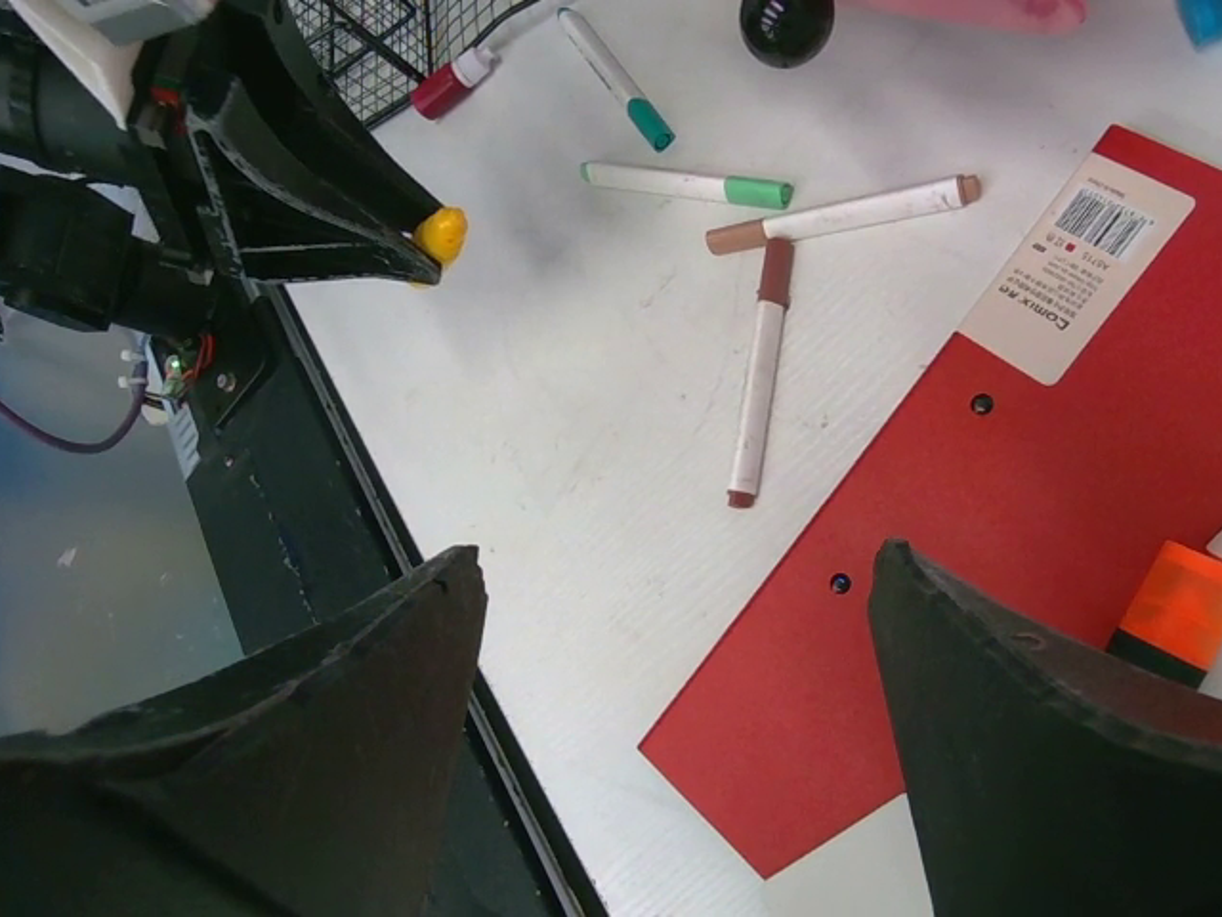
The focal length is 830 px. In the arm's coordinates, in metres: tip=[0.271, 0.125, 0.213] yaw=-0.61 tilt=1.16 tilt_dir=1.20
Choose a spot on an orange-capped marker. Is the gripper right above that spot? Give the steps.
Orange-capped marker: pixel (1184, 610)
Spot straight below the gripper: (930, 608)
Offset right in the picture ≈ 0.085 m
Offset up in the picture ≈ -0.004 m
Picture right, in the arm's axes = (cos(yaw), sin(yaw)) = (cos(-0.61), sin(-0.61)) = (0.820, -0.573)
Picture up, in the arm's axes = (-sin(yaw), cos(yaw)) = (0.573, 0.820)
Move = offset right × picture right + offset up × picture up = 0.085 × (0.820, -0.573) + (-0.004) × (0.573, 0.820) = (0.067, -0.052) m
New position = tip + move = (0.271, 0.125) + (0.067, -0.052) = (0.338, 0.073) m
Length of the move = √(0.067² + (-0.052)²) = 0.085 m
Lined up (within 0.02 m)? 0.085 ≥ 0.02, so no
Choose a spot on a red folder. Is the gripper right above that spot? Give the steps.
Red folder: pixel (1037, 491)
Spot straight below the gripper: (930, 608)
Offset right in the picture ≈ 0.045 m
Offset up in the picture ≈ 0.039 m
Picture right, in the arm's axes = (cos(yaw), sin(yaw)) = (cos(-0.61), sin(-0.61)) = (0.820, -0.573)
Picture up, in the arm's axes = (-sin(yaw), cos(yaw)) = (0.573, 0.820)
Move = offset right × picture right + offset up × picture up = 0.045 × (0.820, -0.573) + 0.039 × (0.573, 0.820) = (0.059, 0.006) m
New position = tip + move = (0.271, 0.125) + (0.059, 0.006) = (0.330, 0.131) m
Length of the move = √(0.059² + 0.006²) = 0.059 m
Lined up (within 0.02 m)? 0.059 ≥ 0.02, so no
